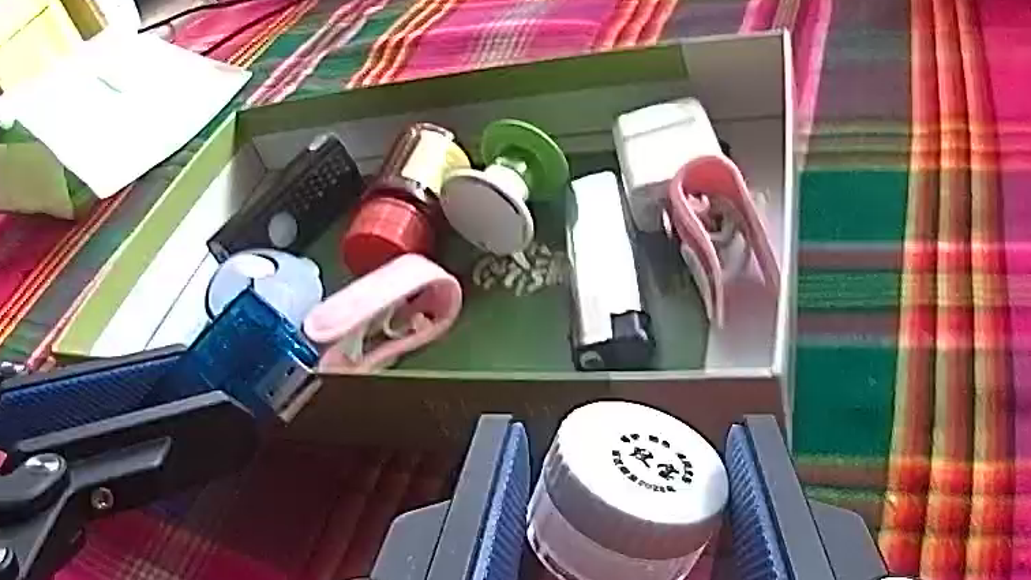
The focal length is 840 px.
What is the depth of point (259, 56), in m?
0.487
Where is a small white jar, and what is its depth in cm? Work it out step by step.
Location: (628, 497)
Opposite edges: (541, 468), (710, 540)
Span in pixels = √((710 - 541)² + (540 - 468)²) = 184 px
True span ≈ 2.6 cm
Distance from the camera = focal length × true span / span in pixels = 840 × 2.6 / 184 = 11.9 cm
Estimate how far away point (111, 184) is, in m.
0.368
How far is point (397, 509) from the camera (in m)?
0.212
